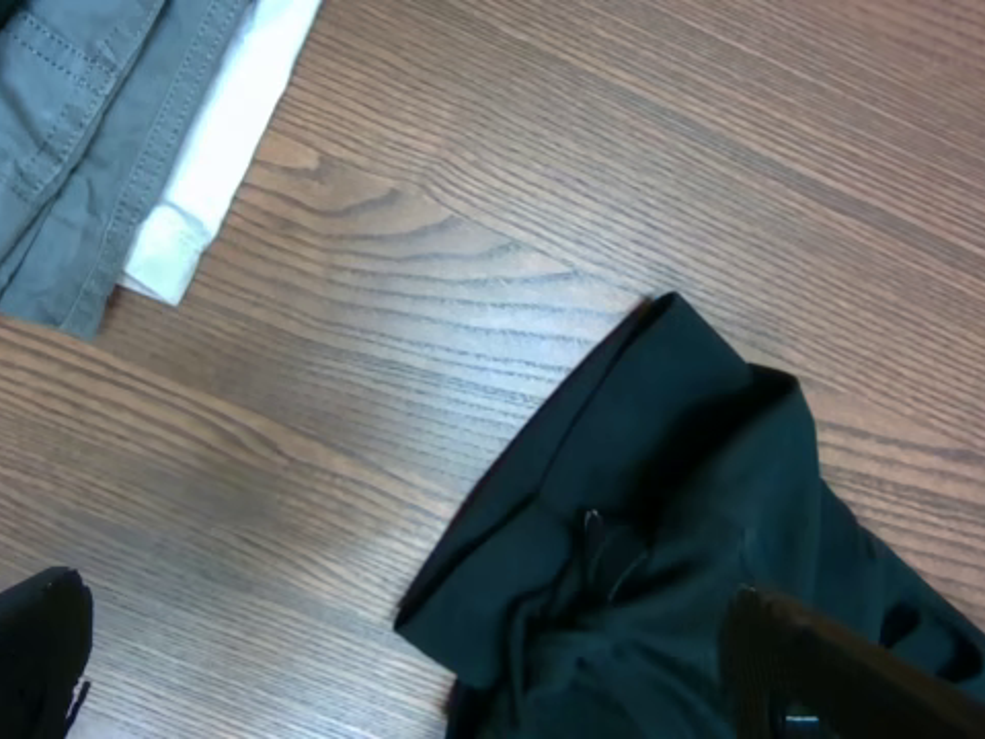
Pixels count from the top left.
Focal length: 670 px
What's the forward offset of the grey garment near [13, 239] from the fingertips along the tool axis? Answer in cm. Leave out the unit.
16.5

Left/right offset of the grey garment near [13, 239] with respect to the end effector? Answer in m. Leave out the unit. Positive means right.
-0.144

